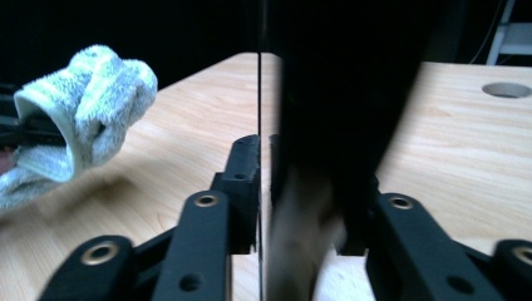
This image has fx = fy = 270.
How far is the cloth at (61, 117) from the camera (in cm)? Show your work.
Physical size ≈ 7.0 cm
Edge pixels: (37, 79), (92, 167)
Size in the image = √((92 − 37)² + (167 − 79)²) = 104 px
Distance from the camera = focal length × physical size / size in the image = 270 × 7.0 / 104 = 18.2 cm
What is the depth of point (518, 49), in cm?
135.1
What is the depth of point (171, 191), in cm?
28.7
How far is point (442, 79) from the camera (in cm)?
39.5
